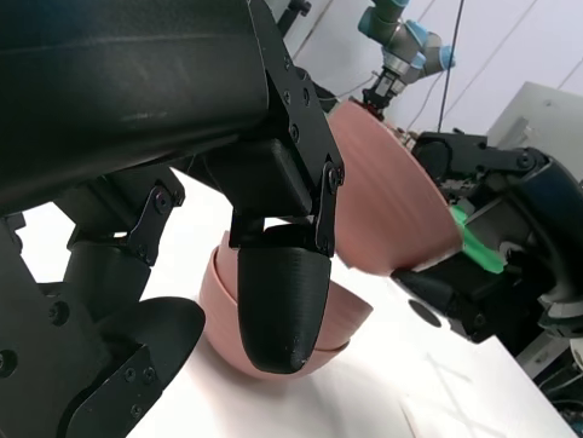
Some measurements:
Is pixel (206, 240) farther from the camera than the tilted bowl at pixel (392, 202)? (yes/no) yes
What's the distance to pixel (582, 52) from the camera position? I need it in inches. 90.5
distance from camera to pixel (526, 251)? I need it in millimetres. 280
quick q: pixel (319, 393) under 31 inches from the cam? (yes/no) yes
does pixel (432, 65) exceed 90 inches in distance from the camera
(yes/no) no
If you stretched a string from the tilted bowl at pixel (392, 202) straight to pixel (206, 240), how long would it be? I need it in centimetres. 26.3
